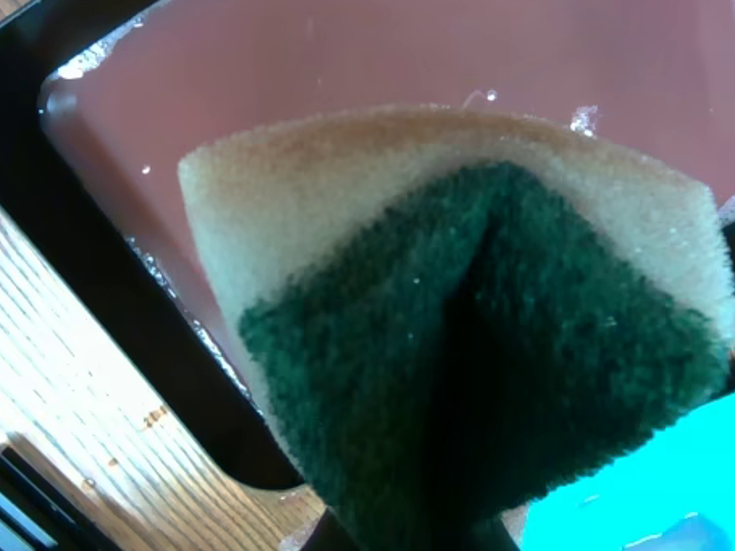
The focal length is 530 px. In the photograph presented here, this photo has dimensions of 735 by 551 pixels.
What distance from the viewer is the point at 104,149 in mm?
208

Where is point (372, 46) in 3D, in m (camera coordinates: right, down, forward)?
(0.002, -0.082, 0.188)

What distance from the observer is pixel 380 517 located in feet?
0.198

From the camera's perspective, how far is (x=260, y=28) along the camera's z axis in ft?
0.619

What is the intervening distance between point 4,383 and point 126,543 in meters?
0.108

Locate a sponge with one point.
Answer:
(474,312)

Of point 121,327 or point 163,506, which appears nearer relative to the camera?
point 121,327

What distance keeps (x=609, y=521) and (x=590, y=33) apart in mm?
232

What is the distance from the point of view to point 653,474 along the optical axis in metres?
0.248

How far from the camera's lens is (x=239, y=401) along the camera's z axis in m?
0.241

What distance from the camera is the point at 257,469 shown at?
221 mm

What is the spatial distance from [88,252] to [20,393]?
10.5 cm

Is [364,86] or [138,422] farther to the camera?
[138,422]

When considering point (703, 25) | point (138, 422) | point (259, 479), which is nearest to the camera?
point (703, 25)

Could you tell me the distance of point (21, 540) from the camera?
0.266 m

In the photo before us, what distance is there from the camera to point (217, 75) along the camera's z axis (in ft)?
0.641

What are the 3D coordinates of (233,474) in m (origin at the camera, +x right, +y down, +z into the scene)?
(-0.053, 0.079, 0.213)

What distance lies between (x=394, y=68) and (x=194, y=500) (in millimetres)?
232
